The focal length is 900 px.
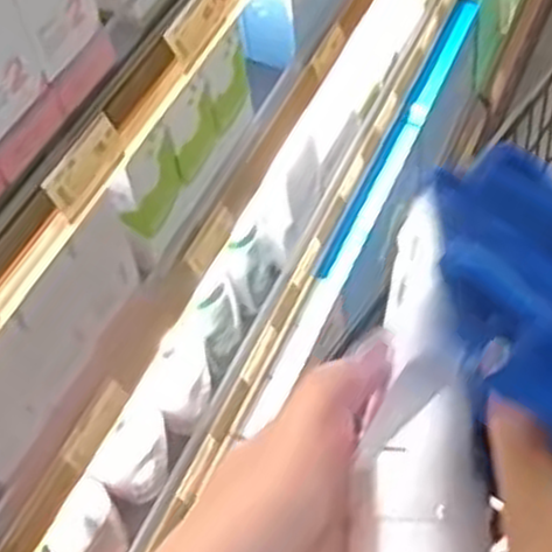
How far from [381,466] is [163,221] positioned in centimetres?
45.7

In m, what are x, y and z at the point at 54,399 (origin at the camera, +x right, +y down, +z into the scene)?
(-0.152, 0.082, 0.663)

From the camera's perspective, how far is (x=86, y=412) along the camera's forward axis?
2.276ft

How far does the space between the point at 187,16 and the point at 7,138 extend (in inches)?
6.90

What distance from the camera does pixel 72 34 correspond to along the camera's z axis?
539 mm

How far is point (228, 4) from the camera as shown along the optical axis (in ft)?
2.180

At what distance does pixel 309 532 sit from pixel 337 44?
708 millimetres

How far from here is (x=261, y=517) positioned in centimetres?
28.3

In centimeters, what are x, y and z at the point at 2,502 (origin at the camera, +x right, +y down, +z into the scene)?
(-17.8, 14.5, 64.3)

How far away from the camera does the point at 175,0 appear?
618 mm

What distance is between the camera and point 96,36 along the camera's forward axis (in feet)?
1.834

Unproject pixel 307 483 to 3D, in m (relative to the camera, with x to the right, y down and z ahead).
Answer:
(0.010, 0.061, 0.286)

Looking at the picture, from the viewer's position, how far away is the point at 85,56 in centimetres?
55.5

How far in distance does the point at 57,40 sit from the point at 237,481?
13.19 inches

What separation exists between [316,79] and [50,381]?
0.404m

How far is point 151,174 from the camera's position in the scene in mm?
685

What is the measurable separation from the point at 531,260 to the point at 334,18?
687 millimetres

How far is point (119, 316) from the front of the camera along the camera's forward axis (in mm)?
704
